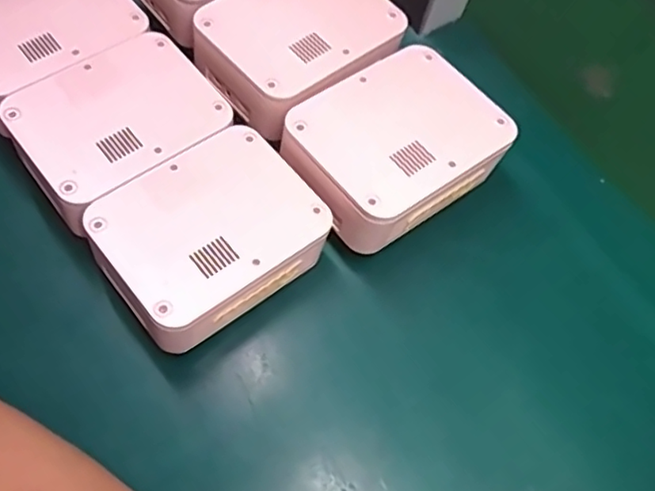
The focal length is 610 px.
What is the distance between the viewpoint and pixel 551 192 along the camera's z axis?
44.5cm

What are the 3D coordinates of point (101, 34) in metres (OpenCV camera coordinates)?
(-0.154, -0.143, 0.406)

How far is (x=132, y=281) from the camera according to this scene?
330 millimetres

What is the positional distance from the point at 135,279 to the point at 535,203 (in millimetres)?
274

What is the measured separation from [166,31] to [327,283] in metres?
0.217

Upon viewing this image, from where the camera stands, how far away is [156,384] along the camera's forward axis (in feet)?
1.243

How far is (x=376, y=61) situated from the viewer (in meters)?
0.426

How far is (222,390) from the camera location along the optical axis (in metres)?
0.368

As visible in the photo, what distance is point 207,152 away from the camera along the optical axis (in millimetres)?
383

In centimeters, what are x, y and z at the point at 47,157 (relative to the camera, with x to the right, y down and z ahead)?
(-17.0, -5.4, 35.2)

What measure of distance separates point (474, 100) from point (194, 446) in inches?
11.15

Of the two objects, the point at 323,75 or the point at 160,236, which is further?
the point at 323,75

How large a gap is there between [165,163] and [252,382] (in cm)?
14.7

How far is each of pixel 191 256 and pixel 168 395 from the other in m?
0.099

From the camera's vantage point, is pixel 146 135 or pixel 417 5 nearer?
pixel 146 135

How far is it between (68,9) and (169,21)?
0.070 meters

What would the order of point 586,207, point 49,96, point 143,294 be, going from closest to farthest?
point 143,294
point 49,96
point 586,207

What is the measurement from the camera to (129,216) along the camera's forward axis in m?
0.350

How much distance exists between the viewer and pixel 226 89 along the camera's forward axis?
16.83 inches

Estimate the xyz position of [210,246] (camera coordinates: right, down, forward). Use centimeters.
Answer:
(-6.9, 0.1, 34.7)

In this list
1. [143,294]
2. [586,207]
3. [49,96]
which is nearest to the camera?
[143,294]

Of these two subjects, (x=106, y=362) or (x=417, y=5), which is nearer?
(x=106, y=362)

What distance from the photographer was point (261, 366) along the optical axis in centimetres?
37.4
